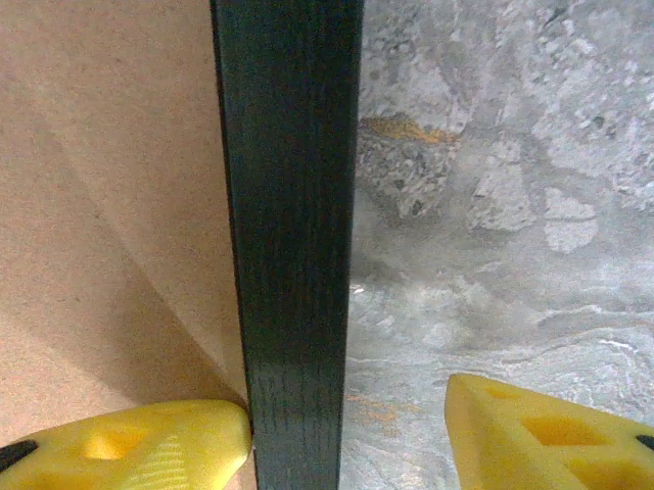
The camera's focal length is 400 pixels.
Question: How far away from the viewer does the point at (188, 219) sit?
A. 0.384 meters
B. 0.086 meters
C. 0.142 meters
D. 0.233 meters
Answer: B.

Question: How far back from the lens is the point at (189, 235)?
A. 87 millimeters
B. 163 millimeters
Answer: A.

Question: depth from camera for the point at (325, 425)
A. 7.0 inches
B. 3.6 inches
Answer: B.

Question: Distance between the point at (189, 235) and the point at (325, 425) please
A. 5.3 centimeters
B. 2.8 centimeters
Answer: A.

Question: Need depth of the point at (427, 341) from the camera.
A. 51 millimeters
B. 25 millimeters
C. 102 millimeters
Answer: C.

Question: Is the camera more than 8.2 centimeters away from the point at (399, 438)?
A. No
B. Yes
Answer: B.

